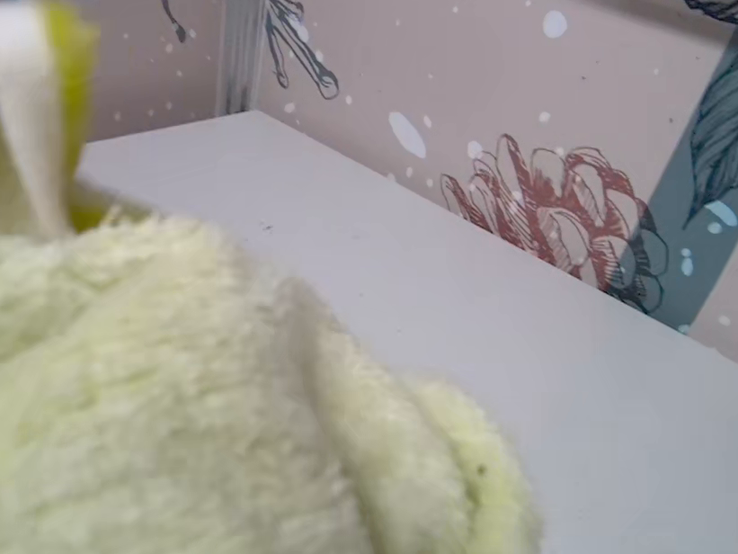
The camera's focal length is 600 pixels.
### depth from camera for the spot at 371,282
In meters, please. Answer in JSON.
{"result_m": 0.556}

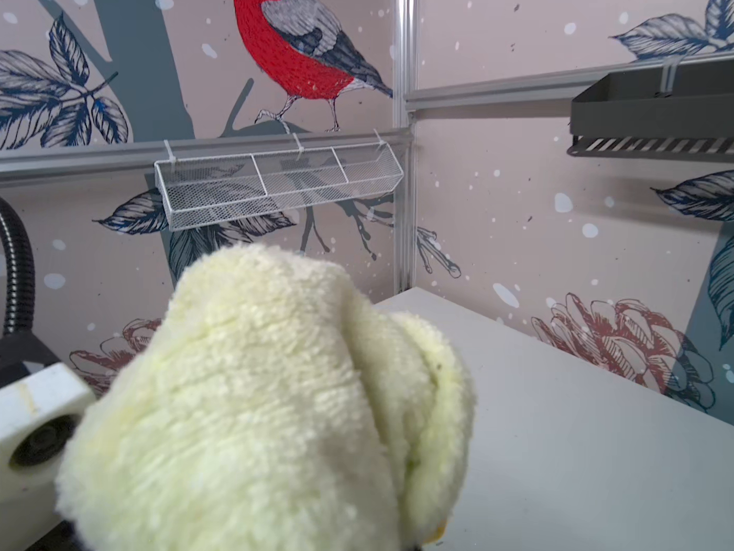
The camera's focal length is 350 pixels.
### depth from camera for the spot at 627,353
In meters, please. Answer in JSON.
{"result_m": 0.602}

